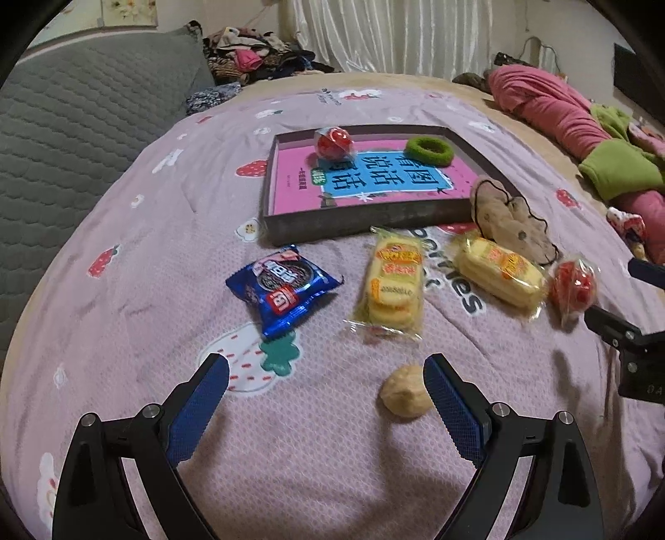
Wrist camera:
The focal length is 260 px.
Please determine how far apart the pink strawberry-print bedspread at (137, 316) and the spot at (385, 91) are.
87 cm

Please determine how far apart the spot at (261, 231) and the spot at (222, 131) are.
41 cm

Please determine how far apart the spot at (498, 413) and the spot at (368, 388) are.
10 cm

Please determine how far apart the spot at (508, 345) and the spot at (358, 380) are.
12 cm

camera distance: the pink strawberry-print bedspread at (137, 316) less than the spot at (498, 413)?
no

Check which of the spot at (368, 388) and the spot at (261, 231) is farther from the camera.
the spot at (261, 231)

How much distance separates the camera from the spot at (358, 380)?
16 cm

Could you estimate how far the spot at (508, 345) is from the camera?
15 cm

